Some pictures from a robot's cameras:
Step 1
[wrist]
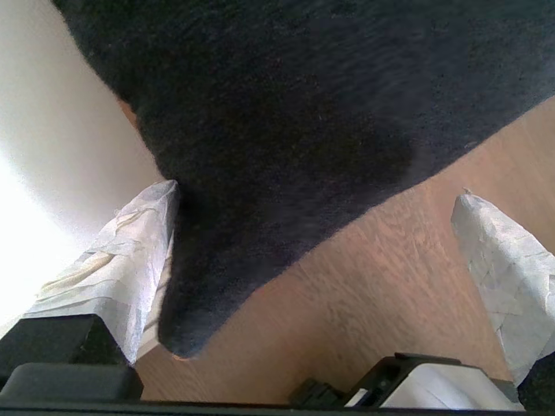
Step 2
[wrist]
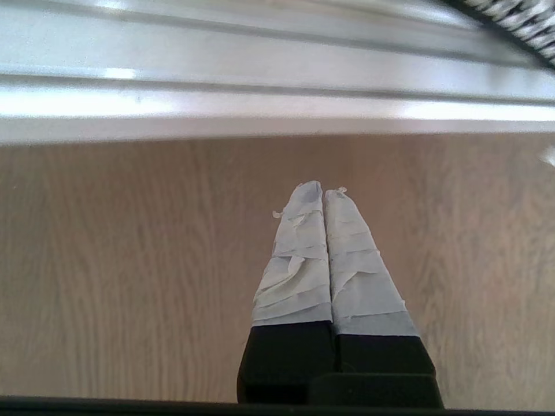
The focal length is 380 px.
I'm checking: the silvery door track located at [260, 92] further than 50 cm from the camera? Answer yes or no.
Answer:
No
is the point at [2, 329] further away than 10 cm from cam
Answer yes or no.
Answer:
Yes
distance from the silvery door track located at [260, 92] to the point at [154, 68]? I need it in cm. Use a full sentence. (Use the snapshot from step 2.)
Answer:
Going straight from the silvery door track located at [260, 92] to the point at [154, 68] covers 7.7 cm.
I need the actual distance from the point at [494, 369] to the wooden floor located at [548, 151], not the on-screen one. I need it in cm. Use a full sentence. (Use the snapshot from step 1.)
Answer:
The actual distance between the point at [494, 369] and the wooden floor located at [548, 151] is close to 74.1 cm.
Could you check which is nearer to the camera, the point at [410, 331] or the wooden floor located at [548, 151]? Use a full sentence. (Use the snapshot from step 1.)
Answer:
In the depth comparison of the point at [410, 331] and the wooden floor located at [548, 151], the closer one is the point at [410, 331].
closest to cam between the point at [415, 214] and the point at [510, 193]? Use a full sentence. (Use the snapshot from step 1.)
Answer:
Checking the point at [415, 214] against the point at [510, 193], the one with less depth is the point at [415, 214].
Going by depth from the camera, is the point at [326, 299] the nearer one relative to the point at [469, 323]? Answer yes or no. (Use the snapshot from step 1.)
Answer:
Yes
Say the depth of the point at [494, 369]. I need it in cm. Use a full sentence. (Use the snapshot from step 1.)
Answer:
Seen from the camera, the point at [494, 369] lies at a depth of 88.0 cm.
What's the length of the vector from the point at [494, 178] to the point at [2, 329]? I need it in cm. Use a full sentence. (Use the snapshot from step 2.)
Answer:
The real-world distance between the point at [494, 178] and the point at [2, 329] is approximately 57.4 cm.
